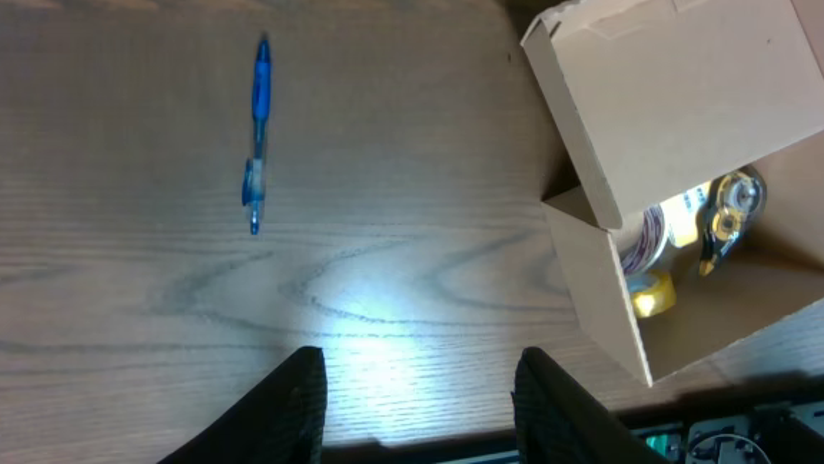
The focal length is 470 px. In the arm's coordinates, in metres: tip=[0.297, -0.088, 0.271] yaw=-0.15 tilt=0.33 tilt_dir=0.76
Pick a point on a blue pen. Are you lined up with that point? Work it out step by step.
Blue pen: at (252, 186)
Going straight down, the gripper lands at: (341, 181)
Offset right in the picture ≈ -0.066 m
Offset up in the picture ≈ -0.002 m
Picture right, in the arm's axes = (cos(yaw), sin(yaw)) = (cos(-0.15), sin(-0.15)) = (0.989, -0.149)
Picture up, in the arm's axes = (-sin(yaw), cos(yaw)) = (0.149, 0.989)
Move = offset right · picture right + offset up · picture up = -0.066 · (0.989, -0.149) + (-0.002) · (0.149, 0.989) = (-0.066, 0.008) m
New position = tip + move = (0.297, -0.088) + (-0.066, 0.008) = (0.231, -0.080) m
Distance to move = √((-0.066)² + 0.008²) = 0.066 m
Lined up (within 0.02 m)? 0.066 ≥ 0.02, so no
